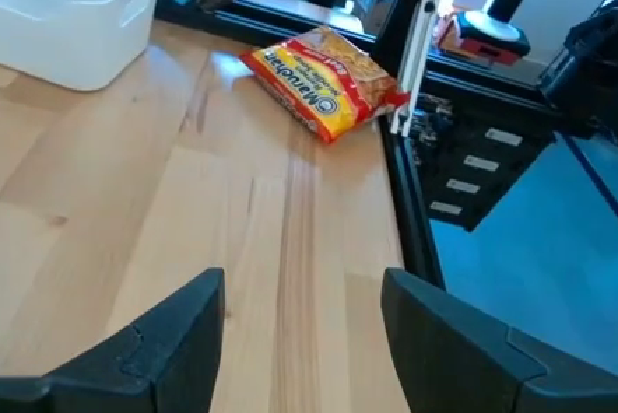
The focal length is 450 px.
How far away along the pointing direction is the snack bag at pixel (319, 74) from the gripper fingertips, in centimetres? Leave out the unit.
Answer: 36.0
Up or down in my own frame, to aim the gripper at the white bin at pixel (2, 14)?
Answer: up
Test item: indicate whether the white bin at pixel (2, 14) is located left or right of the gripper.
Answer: left
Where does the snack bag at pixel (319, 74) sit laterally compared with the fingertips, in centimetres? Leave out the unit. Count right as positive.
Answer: +4.6
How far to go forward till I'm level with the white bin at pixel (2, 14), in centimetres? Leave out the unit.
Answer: 28.4
